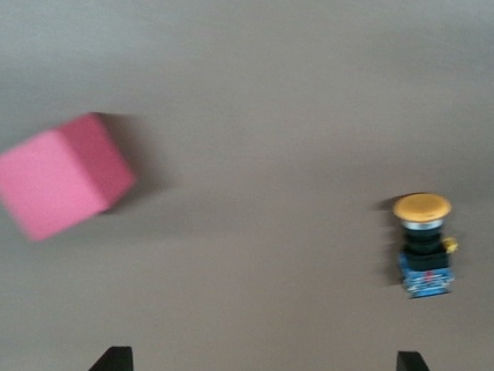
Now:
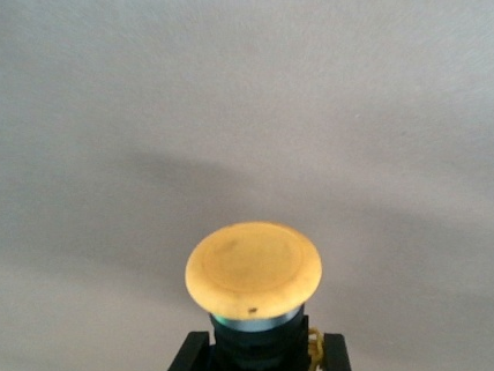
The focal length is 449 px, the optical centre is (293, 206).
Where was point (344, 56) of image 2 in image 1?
[442, 89]
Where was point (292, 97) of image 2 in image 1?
[417, 122]
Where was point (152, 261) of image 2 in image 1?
[353, 246]
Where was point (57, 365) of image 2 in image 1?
[303, 335]
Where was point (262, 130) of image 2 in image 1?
[404, 146]
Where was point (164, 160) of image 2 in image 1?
[349, 182]
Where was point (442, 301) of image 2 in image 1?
out of view
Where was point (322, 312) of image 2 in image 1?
[465, 243]
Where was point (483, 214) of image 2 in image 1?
out of view
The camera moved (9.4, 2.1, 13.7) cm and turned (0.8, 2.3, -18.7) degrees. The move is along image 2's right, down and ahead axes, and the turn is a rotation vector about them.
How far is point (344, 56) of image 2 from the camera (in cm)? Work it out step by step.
Match in image 1: (442, 89)
Lens distortion: small
With the camera's turn undone = (442, 89) rotated by (-0.8, -2.3, 18.7) degrees = (450, 147)
Disparity in x = 450 − 344 = 106 px
Pixels from centre = 450 − 293 = 157 px
Depth = (focal length × move right − pixels from centre × move ahead) / disparity = (449 × 9.4 − 157 × 13.7) / 106 = (4220.6 − 2150.9) / 106 = 2069.7 / 106 = 19.5 cm
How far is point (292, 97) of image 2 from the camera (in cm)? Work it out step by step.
Match in image 1: (417, 122)
Lens distortion: small
With the camera's turn undone = (417, 122) rotated by (-0.8, -2.3, 18.7) degrees = (417, 170)
Disparity in x = 417 − 292 = 125 px
Pixels from centre = 417 − 293 = 124 px
Depth = (focal length × move right − pixels from centre × move ahead) / disparity = (449 × 9.4 − 124 × 13.7) / 125 = (4220.6 − 1698.8) / 125 = 2521.8 / 125 = 20.2 cm
